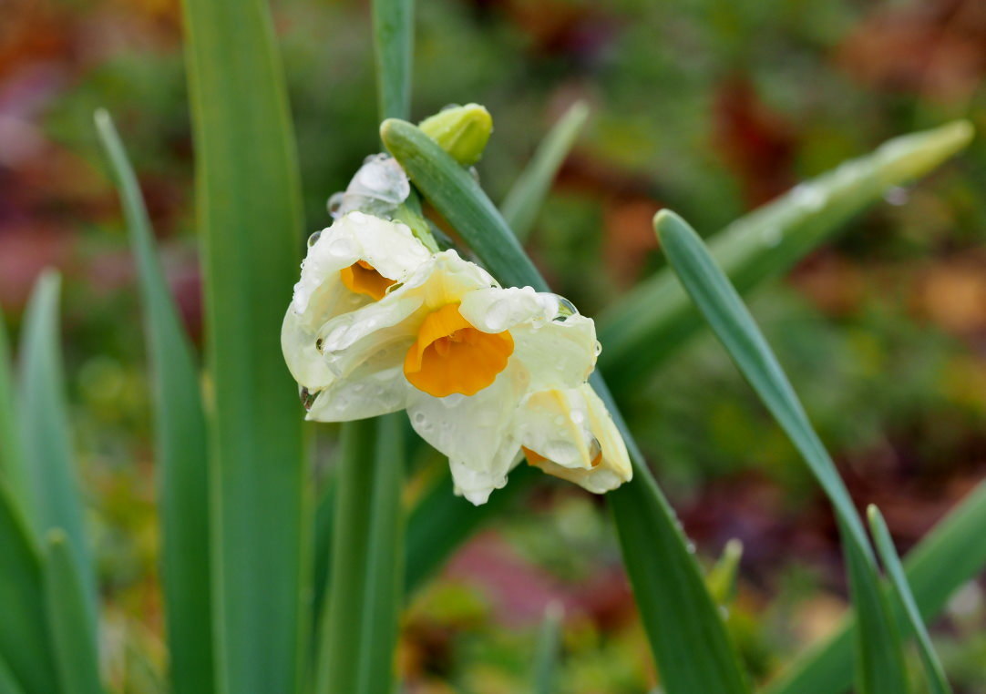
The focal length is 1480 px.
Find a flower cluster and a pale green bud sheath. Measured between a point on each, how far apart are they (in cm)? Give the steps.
Flower cluster: pixel (449, 358), depth ≈ 23.5 cm
Pale green bud sheath: pixel (460, 131), depth ≈ 25.4 cm
Difference in the image plane ≈ 3.9 cm
Depth difference = 25.4 − 23.5 = 1.9 cm
Total distance = √(difference in the image plane² + depth difference²) = √(3.9² + 1.9²) = 4.3 cm
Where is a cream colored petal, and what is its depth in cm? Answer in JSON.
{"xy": [472, 433], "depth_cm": 23.8}
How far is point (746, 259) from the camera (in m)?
0.333
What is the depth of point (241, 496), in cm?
30.4
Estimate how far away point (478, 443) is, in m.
0.238
